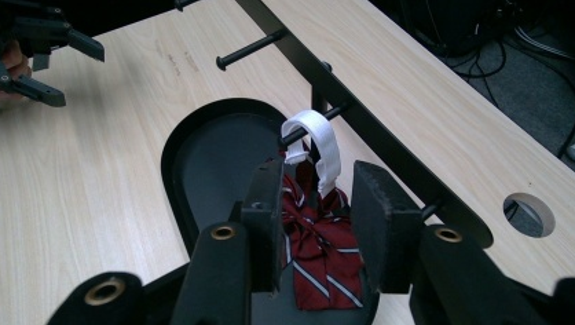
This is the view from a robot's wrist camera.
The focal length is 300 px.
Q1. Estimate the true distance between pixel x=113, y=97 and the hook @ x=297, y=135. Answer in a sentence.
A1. I'd say 14.8 inches.

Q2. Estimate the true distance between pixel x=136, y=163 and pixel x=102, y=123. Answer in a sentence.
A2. I'd say 3.5 inches.

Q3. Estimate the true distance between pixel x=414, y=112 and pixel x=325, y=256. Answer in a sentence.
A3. I'd say 8.8 inches.

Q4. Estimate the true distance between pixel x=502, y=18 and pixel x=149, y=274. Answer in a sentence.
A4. I'd say 63.6 inches.

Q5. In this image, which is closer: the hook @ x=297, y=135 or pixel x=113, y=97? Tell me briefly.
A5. The hook @ x=297, y=135, I think.

